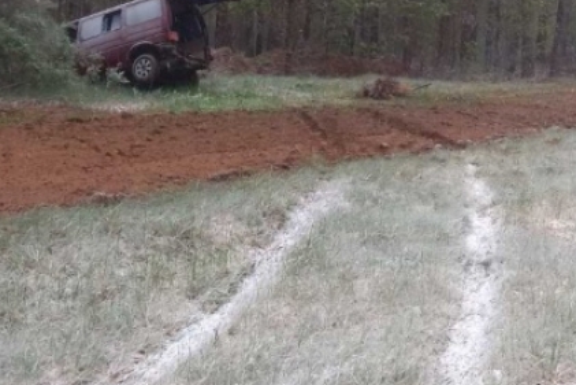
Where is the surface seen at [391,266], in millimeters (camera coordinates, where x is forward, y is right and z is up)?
(5654, 613, -435)

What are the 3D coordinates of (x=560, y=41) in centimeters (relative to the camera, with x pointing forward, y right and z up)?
(2508, 721, 404)

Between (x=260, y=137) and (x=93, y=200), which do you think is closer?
(x=93, y=200)

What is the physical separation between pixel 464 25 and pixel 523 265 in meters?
24.3

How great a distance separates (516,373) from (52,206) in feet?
13.0

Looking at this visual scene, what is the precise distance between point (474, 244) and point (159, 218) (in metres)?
2.16

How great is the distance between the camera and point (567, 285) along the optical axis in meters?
5.41

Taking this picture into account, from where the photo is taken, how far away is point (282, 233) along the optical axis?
6.46 m

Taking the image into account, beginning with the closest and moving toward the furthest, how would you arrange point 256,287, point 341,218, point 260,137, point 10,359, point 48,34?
point 10,359, point 256,287, point 341,218, point 260,137, point 48,34

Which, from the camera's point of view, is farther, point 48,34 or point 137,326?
point 48,34

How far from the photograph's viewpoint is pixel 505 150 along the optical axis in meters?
10.6

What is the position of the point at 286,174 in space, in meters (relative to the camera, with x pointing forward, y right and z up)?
(8.65, -0.02, 0.17)

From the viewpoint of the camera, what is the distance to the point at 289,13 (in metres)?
23.0

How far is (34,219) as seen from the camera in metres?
6.38

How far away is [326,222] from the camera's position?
6721 mm

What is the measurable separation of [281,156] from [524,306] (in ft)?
16.0

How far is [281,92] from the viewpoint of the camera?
16.0 m

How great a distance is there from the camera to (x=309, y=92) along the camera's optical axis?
16.3m

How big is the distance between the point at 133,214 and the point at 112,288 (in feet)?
5.59

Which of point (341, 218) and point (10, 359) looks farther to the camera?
point (341, 218)

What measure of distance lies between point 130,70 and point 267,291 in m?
10.8

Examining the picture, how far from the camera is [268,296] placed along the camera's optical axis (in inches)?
198

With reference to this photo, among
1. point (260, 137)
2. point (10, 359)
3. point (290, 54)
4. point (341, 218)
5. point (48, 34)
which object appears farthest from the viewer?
point (290, 54)
